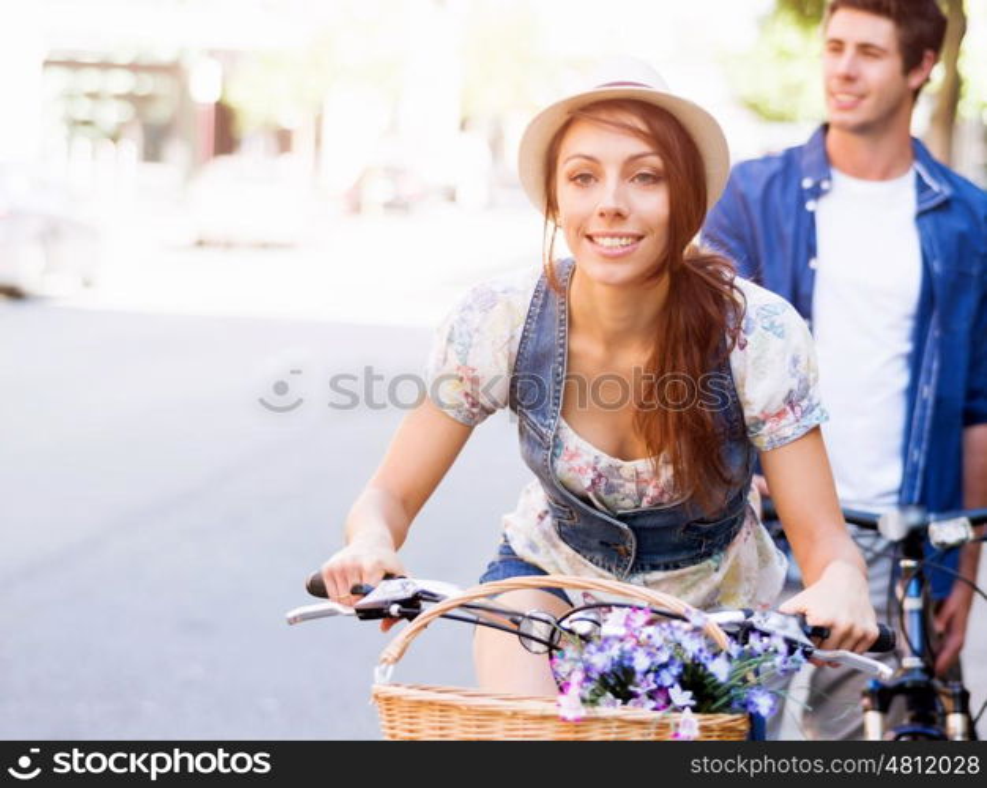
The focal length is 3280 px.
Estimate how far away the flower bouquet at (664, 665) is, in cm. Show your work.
Opposite edges: (553, 655), (780, 695)
Actual size: about 29.3 cm
Apparent size = sqrt((780 - 553)^2 + (695 - 655)^2) = 230 px
Depth = focal length * actual size / apparent size = 3280 * 29.3 / 230 = 417.8 cm
